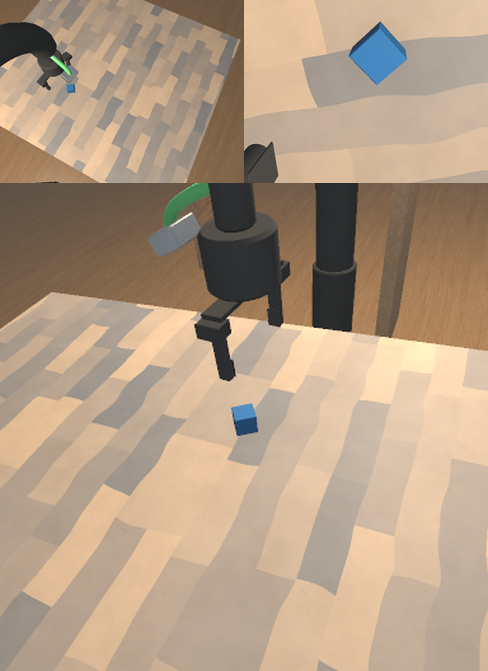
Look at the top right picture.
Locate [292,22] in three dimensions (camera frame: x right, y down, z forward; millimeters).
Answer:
(-56, -52, 245)

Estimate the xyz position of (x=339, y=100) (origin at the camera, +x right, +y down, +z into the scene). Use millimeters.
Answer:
(-23, 8, 266)

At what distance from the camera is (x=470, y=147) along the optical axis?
275 mm

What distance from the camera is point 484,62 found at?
24.4 centimetres

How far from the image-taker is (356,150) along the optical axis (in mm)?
285

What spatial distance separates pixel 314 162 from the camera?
0.293 m

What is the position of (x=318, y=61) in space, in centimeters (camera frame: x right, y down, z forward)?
(-3.8, -2.4, 25.5)

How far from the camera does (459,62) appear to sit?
246 mm

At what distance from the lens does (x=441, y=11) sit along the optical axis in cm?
23.2

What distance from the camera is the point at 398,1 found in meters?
0.232

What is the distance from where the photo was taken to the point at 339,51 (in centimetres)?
25.0

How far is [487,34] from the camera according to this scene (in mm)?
236
